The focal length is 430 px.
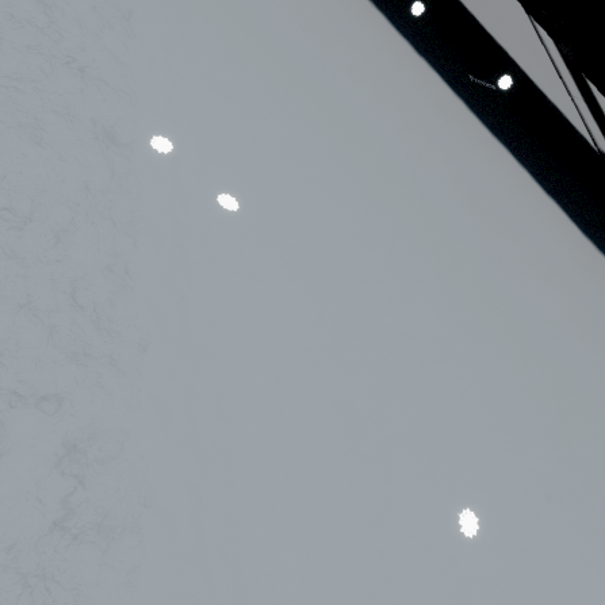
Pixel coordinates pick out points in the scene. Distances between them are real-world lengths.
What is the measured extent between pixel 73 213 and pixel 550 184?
6655mm

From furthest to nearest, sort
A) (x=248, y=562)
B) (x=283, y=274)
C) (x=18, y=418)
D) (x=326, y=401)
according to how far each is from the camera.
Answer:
1. (x=283, y=274)
2. (x=326, y=401)
3. (x=248, y=562)
4. (x=18, y=418)

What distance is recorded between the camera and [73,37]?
3.47 m

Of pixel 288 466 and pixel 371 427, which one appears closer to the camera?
pixel 288 466

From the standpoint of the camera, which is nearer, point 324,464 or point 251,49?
point 324,464

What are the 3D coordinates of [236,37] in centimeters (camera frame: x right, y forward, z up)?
(-71, 451, 286)

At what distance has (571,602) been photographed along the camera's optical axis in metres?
3.80

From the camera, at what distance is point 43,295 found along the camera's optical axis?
2.68 m

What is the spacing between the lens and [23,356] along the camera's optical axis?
2.53 metres

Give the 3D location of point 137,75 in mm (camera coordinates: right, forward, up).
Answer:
(-1451, 3740, 2013)

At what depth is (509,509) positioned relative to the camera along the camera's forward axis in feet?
12.6

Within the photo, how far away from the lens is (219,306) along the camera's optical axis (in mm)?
3300

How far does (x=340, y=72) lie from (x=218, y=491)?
187 inches

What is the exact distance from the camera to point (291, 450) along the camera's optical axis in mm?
3166

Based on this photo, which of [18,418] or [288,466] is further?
[288,466]

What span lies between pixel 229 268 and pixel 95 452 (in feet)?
5.13

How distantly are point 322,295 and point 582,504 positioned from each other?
10.8 feet

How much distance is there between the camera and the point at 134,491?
261 centimetres

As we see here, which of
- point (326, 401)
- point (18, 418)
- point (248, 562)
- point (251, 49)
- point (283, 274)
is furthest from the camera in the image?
point (251, 49)

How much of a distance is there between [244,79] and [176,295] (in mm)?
2535

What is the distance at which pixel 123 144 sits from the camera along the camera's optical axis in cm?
340

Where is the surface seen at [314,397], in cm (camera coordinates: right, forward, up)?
(10, 339, -72)

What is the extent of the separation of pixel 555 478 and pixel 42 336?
4567 millimetres
